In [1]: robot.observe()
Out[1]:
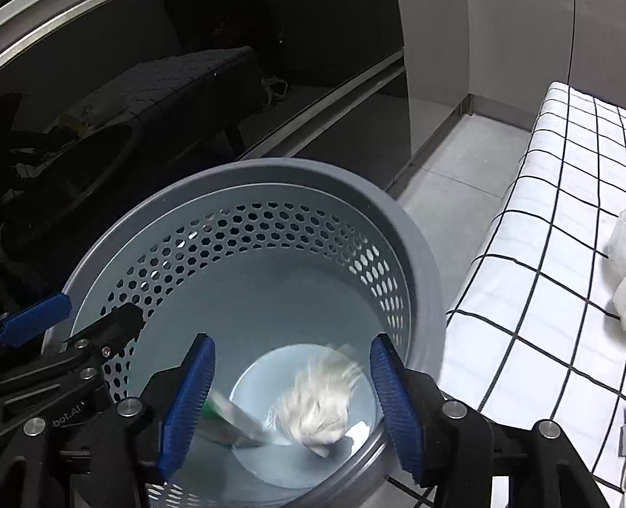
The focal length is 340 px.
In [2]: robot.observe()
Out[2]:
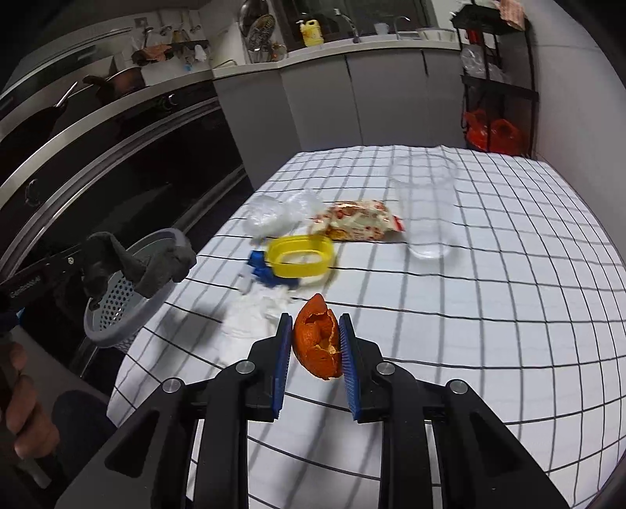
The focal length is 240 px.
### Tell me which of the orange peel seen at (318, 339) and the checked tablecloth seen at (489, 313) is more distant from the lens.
The checked tablecloth

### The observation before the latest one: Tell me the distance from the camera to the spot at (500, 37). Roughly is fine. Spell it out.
Seventy-eight centimetres

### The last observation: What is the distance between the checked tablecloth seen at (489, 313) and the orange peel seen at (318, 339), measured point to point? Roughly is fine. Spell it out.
Seventeen centimetres

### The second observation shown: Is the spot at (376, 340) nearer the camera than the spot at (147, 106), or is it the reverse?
The spot at (376, 340)

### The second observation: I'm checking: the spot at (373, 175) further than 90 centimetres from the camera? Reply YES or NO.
NO

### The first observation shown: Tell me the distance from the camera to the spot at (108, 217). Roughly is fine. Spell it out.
Thirty centimetres

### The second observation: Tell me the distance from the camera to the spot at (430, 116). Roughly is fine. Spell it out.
Eighty-six centimetres

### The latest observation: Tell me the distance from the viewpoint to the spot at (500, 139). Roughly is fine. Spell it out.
Fifty-four centimetres

